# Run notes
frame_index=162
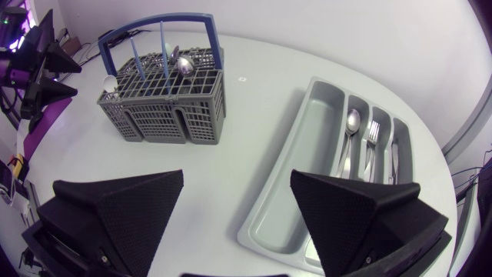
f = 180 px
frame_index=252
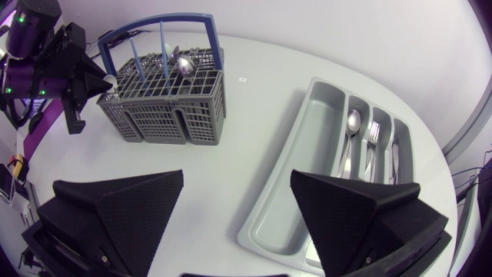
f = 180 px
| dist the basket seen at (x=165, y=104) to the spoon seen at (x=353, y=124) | 36.0cm. |
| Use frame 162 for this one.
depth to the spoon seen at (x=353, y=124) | 31.9cm. |
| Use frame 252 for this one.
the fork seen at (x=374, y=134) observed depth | 30.7cm. |
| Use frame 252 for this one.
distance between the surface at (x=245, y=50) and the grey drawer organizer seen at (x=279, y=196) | 47.1cm. |
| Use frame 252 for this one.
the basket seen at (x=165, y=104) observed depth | 22.8cm. |
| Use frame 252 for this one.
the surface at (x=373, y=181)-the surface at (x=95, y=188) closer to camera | The surface at (x=95, y=188). |
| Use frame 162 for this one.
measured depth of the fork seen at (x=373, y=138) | 30.4cm. |
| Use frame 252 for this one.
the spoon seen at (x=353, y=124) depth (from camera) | 31.8cm. |
